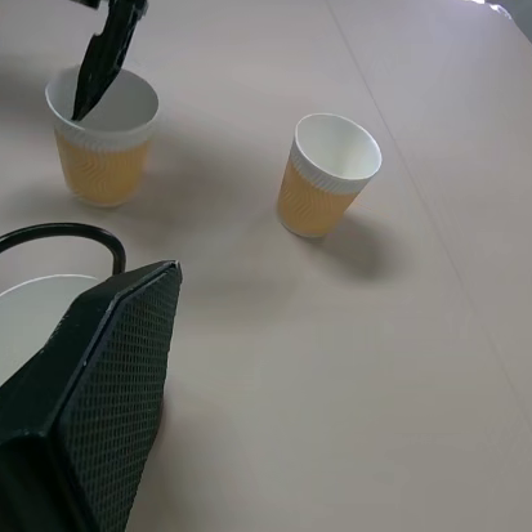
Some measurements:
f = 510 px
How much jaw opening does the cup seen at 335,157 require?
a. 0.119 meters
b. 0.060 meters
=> b
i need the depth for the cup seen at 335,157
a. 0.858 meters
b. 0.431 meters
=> b
